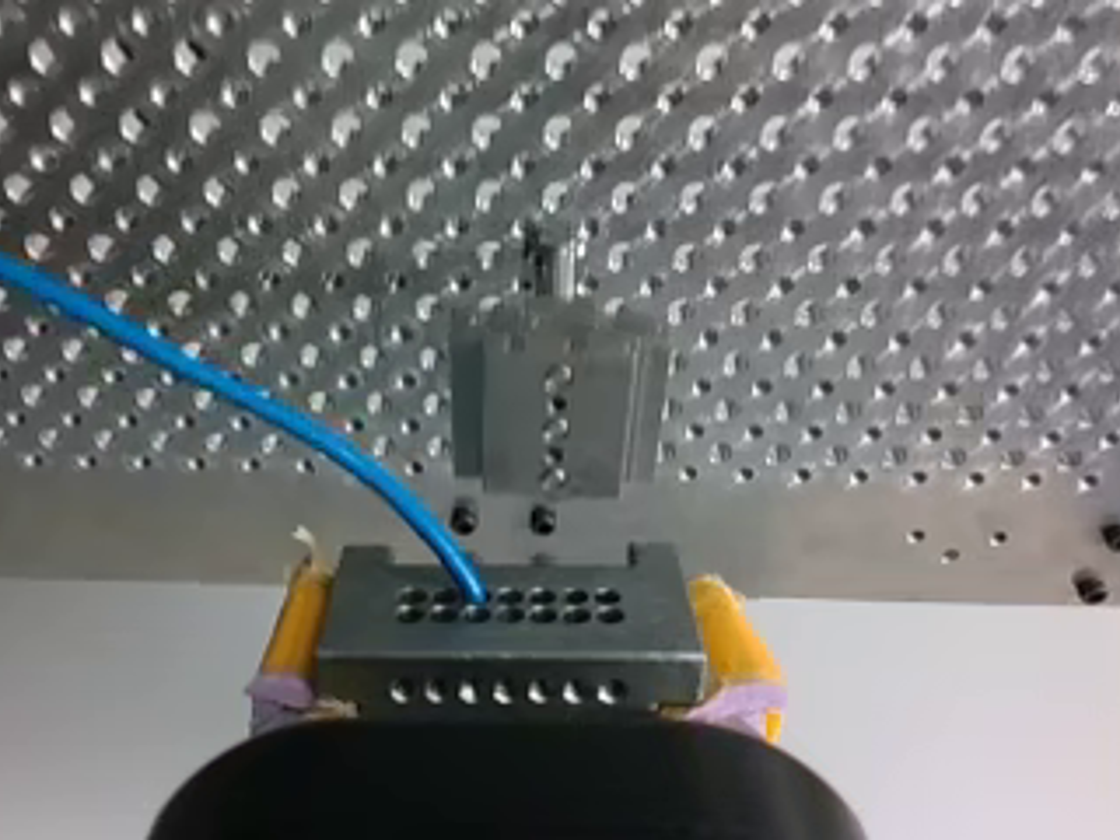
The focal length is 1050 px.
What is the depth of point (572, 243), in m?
0.317
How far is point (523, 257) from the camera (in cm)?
32.4
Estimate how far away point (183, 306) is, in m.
0.344
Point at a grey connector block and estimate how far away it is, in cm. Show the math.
Pixel: (558, 365)
Edge pixels: (453, 397), (663, 397)
Apparent size = 663 - 453 = 210 px
True size ≈ 4.4 cm
Depth = focal length × true size / apparent size = 1050 × 4.4 / 210 = 22.0 cm
